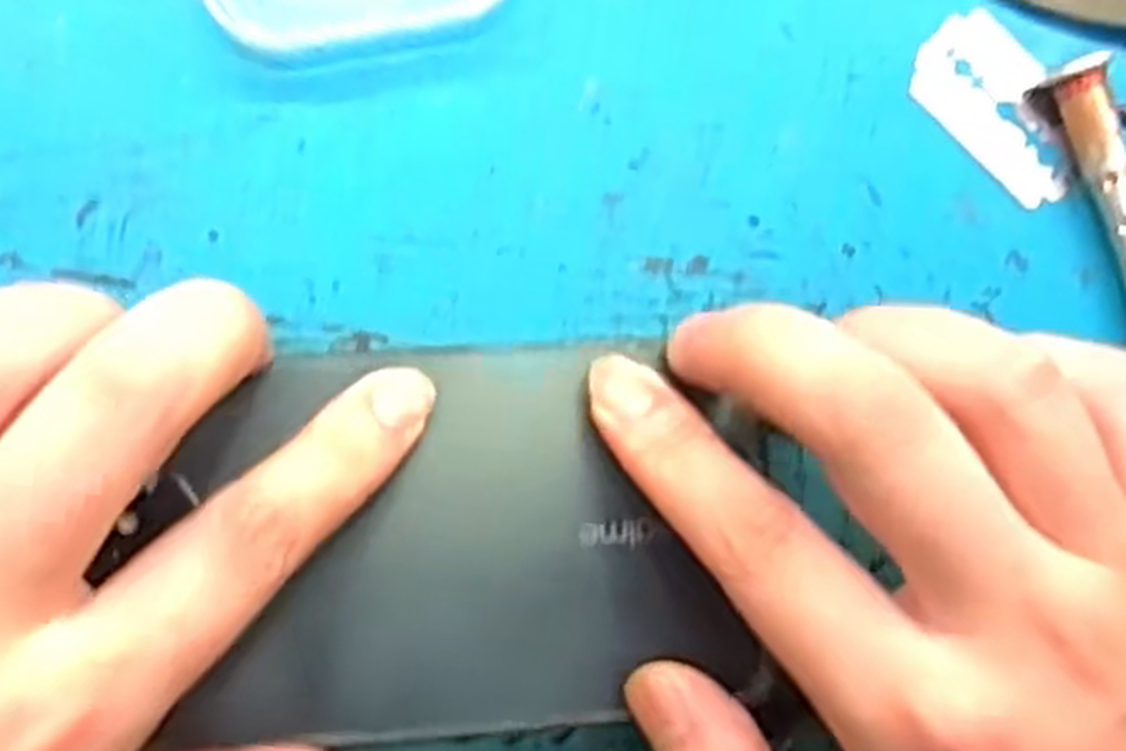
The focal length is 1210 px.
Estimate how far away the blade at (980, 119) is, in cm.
25.2
